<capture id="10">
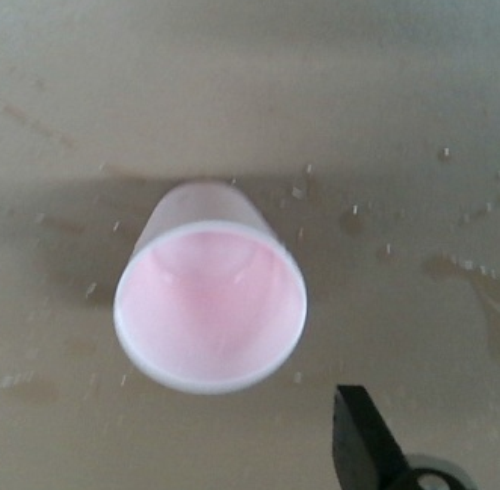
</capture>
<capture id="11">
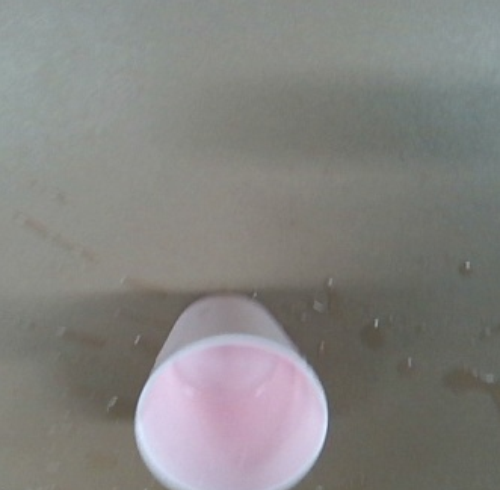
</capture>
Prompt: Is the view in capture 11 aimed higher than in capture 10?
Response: yes

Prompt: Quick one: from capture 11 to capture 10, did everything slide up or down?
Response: up

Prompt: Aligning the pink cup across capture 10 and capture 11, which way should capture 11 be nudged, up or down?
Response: up

